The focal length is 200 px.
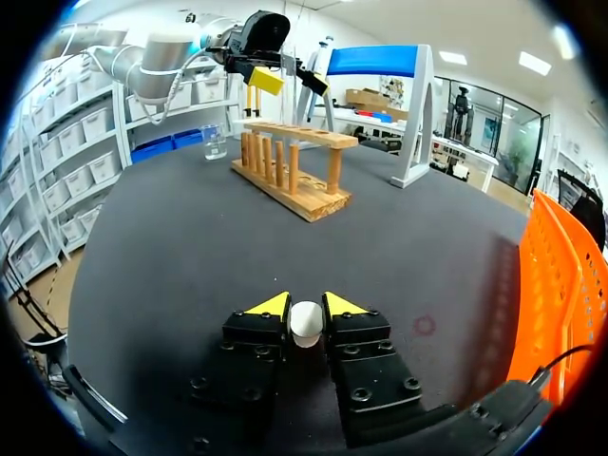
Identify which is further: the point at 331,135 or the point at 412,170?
the point at 412,170

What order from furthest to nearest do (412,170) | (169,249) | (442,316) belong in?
(412,170) > (169,249) > (442,316)

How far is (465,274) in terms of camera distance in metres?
0.145

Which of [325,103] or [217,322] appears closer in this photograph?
[217,322]

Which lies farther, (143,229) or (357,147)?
(357,147)

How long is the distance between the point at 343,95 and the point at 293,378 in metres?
3.771

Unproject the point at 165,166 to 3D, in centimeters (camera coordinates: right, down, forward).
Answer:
(-37.7, -14.7, 41.8)

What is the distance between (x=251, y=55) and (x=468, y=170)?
10.846 ft

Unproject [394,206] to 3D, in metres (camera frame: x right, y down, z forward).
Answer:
(0.116, -0.021, 0.250)

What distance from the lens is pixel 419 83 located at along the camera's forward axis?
231mm

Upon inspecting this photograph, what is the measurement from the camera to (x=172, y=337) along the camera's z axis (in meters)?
0.096

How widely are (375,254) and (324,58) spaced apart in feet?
1.398

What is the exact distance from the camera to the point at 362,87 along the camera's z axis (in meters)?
3.161

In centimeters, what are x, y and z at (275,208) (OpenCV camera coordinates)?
(-4.0, -1.7, 24.0)

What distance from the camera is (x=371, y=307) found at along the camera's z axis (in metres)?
0.128

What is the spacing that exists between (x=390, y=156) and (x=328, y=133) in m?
0.334

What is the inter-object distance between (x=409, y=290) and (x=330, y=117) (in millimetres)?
510

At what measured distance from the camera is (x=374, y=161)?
1.371ft

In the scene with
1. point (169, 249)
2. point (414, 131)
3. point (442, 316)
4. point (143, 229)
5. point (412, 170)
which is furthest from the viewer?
point (412, 170)

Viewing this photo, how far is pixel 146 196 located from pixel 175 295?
26.1 centimetres

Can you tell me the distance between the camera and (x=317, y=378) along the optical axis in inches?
3.44

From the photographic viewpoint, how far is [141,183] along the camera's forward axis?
32.7cm

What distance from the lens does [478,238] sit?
0.189m
